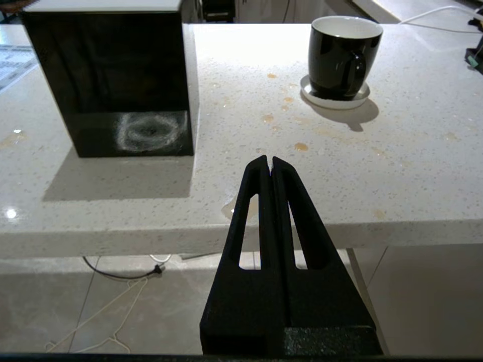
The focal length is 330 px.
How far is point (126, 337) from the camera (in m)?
1.113
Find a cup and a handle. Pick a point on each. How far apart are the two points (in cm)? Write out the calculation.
Cup: at (344, 35), depth ~ 42.3 cm
Handle: at (353, 77), depth ~ 43.8 cm
Offset across the image ~ 5.1 cm
Depth offset = 43.8 - 42.3 = 1.5 cm
Distance = sqrt(offset across the image**2 + depth offset**2) = sqrt(5.1**2 + 1.5**2) = 5.3 cm
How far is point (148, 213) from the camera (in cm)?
32.2
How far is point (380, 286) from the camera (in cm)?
103.1
